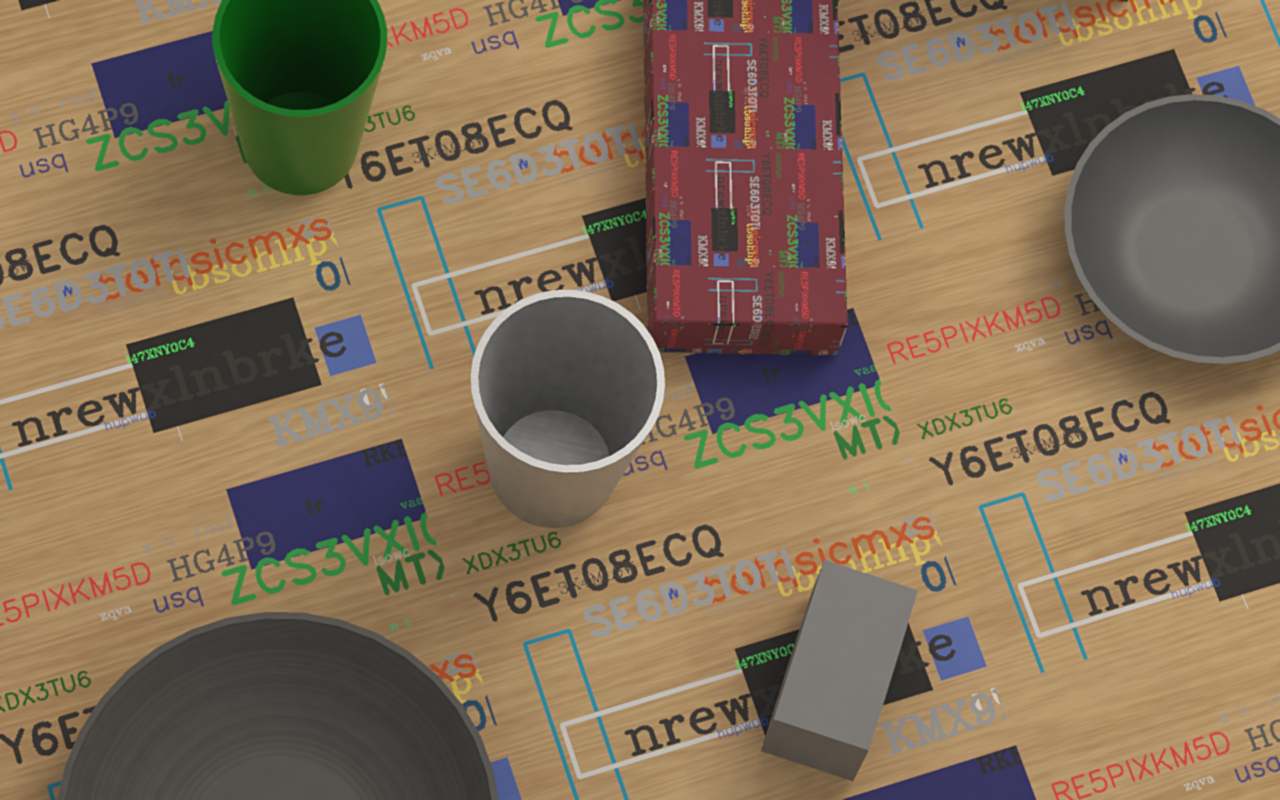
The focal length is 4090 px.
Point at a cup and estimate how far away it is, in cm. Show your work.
Position in the image: (300, 75)
Endpoints: (227, 97), (373, 97)
Apparent size = 373 - 227 = 146 px
True size: about 6.2 cm
Distance = focal length * true size / apparent size = 4090 * 6.2 / 146 = 173.7 cm
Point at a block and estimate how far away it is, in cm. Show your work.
Position in the image: (839, 670)
Endpoints: (809, 766), (870, 575)
Apparent size = sqrt((870 - 809)^2 + (766 - 575)^2) = 201 px
True size: about 8.7 cm
Distance = focal length * true size / apparent size = 4090 * 8.7 / 201 = 177.0 cm
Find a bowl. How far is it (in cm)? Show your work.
Position in the image: (1183, 227)
Endpoints: (1172, 96), (1172, 356)
Apparent size = 356 - 96 = 260 px
True size: about 12.2 cm
Distance = focal length * true size / apparent size = 4090 * 12.2 / 260 = 191.9 cm
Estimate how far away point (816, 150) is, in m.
1.83
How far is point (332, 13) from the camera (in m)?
1.79
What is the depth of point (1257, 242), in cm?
186.7
